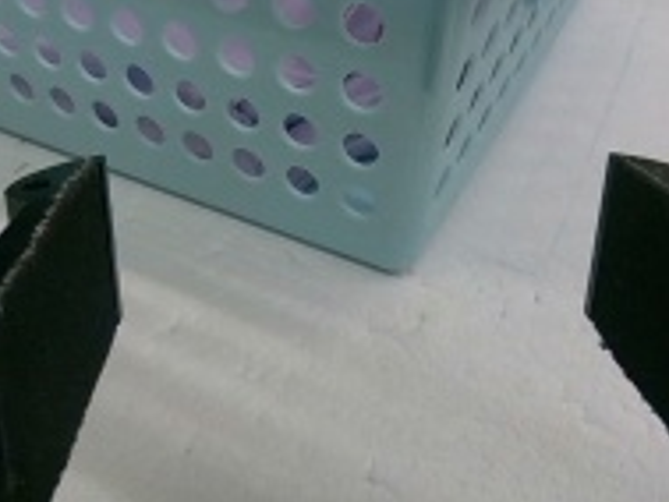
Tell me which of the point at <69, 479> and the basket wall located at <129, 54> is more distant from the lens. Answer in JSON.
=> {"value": "basket wall located at <129, 54>"}
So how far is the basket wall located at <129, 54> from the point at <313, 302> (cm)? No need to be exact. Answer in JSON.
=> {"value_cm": 7}
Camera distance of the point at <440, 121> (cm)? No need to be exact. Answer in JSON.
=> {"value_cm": 16}
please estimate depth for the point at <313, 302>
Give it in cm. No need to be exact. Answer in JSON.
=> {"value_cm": 19}
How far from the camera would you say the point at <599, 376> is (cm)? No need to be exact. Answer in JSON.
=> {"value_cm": 17}
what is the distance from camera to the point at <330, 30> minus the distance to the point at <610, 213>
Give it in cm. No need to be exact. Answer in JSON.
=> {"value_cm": 4}
